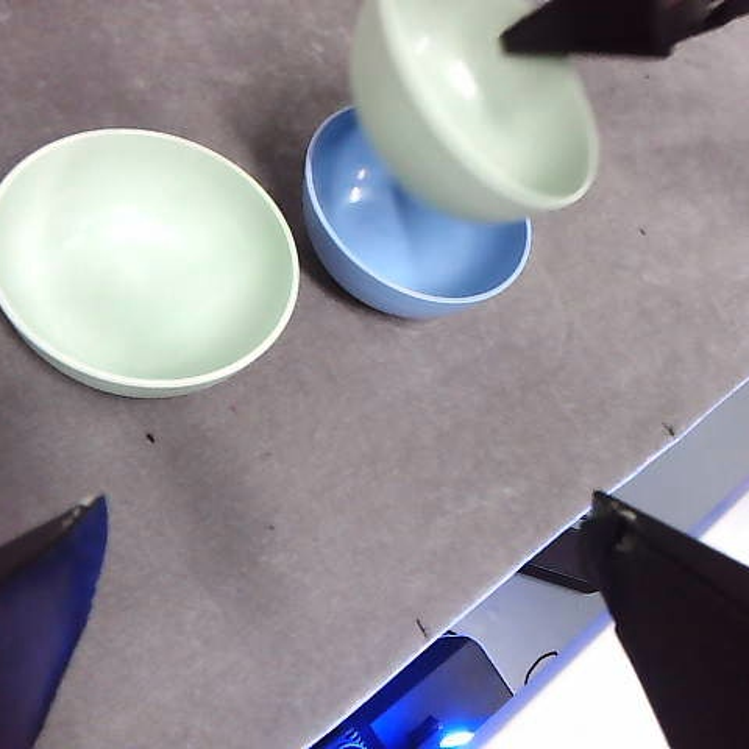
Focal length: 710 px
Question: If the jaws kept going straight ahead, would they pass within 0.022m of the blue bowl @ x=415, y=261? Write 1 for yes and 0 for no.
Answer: 0

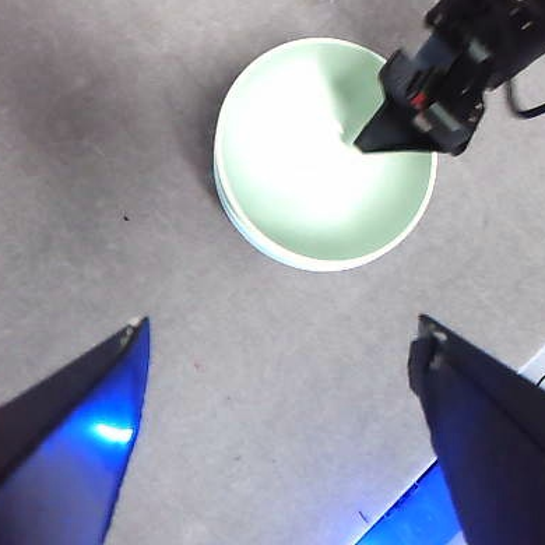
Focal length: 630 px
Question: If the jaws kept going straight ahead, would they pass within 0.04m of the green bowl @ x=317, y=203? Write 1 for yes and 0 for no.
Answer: 0

